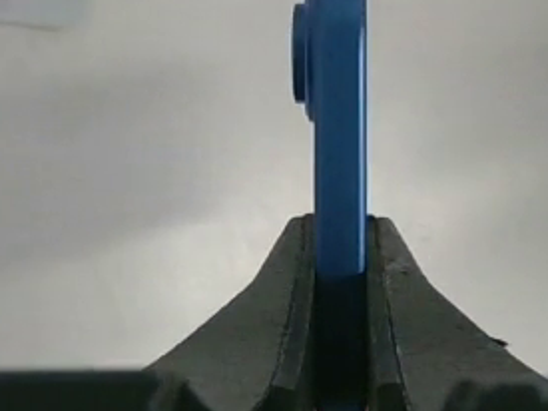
Which is nearer to the camera, would you say: point (513,116) or point (10,346)? Use a full sentence. Of point (513,116) and point (10,346), nearest the camera position is point (10,346).
If you stretched a string from point (238,104) straight to point (12,26), how long would it be? In centimetres, please. Use a full sentence. In the real scene, point (238,104) and point (12,26) are separated by 10.8 centimeters, point to point.
What distance separates point (389,158) from point (513,116)? In centimetres, please. Use a full sentence. The direct distance between point (389,158) and point (513,116) works out to 7.7 centimeters.
